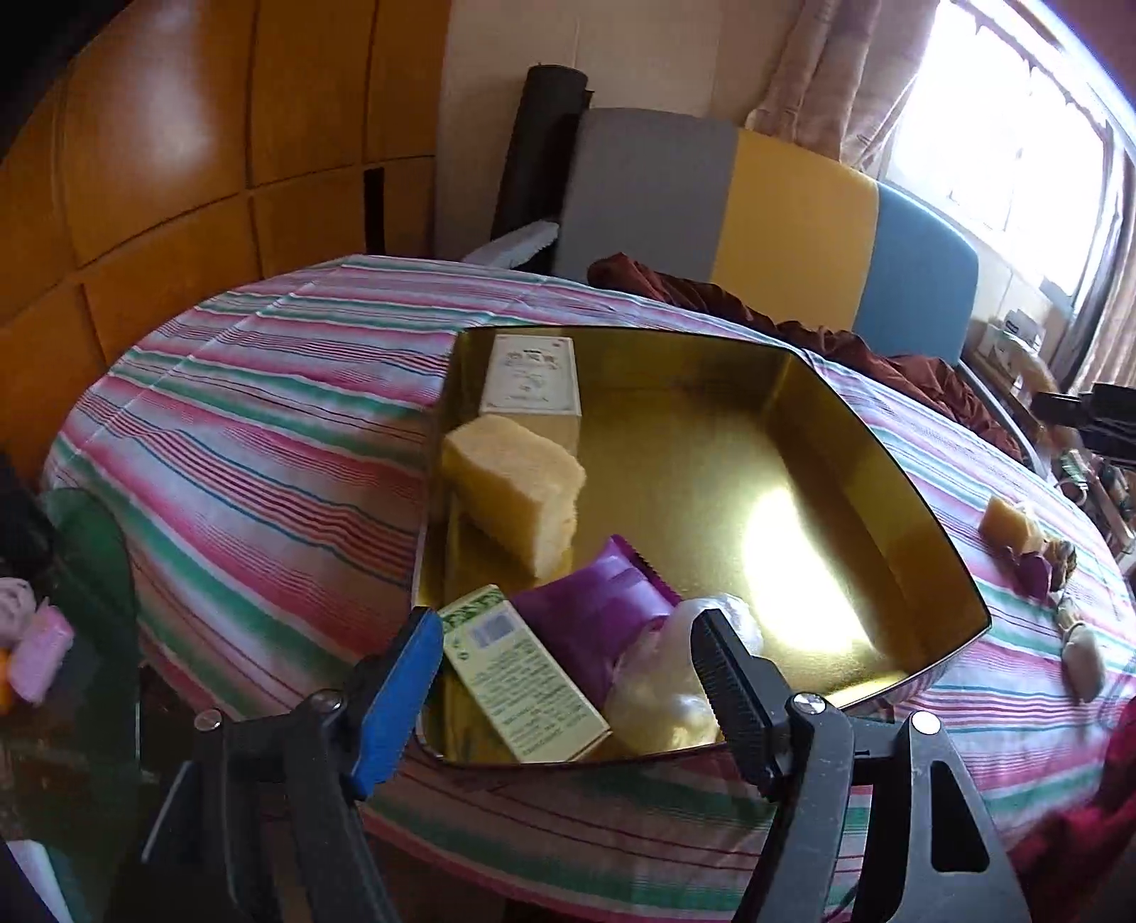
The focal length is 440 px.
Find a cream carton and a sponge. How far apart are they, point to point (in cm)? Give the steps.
Cream carton: pixel (522, 690), depth ~ 13.3 cm
Sponge: pixel (518, 485), depth ~ 16.7 cm
Offset in the image plane ~ 6.8 cm
Depth offset = 16.7 - 13.3 = 3.4 cm
Straight-line distance = sqrt(offset in the image plane**2 + depth offset**2) = sqrt(6.8**2 + 3.4**2) = 7.6 cm
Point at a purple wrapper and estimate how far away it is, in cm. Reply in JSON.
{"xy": [589, 613], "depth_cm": 15.7}
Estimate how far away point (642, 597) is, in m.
0.163
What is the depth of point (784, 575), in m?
0.219
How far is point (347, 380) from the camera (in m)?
0.318
